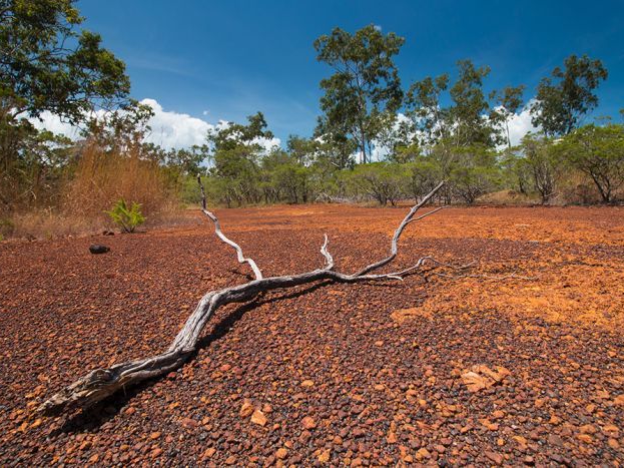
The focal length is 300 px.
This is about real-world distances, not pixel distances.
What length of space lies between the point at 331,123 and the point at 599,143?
1666cm

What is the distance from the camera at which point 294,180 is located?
1996cm

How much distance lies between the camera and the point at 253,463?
0.86 meters

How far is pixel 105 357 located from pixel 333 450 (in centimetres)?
110

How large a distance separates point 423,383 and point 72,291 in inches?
92.1

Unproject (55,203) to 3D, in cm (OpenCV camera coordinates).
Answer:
(-440, -52, 537)

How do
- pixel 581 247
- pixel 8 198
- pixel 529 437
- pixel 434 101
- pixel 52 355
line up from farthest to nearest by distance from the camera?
pixel 434 101, pixel 8 198, pixel 581 247, pixel 52 355, pixel 529 437

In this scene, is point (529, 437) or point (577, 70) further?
point (577, 70)

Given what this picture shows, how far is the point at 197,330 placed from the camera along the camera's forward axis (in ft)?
4.74

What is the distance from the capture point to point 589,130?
902 cm

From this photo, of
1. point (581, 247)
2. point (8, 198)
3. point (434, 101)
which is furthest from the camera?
point (434, 101)

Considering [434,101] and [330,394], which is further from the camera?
[434,101]

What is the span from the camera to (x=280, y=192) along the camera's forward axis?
2123 cm

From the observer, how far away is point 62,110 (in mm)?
8130

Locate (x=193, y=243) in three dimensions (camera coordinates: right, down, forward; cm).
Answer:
(-155, 12, 406)

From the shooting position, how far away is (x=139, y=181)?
5877 millimetres

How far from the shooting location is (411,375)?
117cm

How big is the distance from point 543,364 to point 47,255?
13.8ft

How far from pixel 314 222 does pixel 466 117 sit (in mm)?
17973

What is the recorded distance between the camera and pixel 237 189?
21390 millimetres

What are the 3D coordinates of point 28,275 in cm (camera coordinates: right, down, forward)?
(-229, 33, 254)

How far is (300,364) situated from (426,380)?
0.50m

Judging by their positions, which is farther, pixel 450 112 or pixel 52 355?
pixel 450 112
